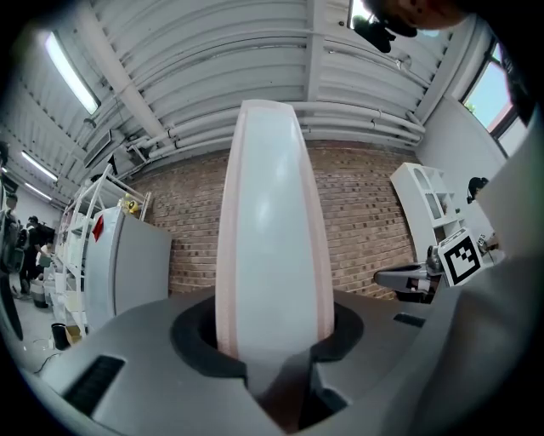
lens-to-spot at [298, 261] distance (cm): 7.1
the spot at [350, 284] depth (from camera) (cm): 84.2
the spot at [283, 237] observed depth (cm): 7.5
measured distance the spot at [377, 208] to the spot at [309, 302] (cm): 143.5
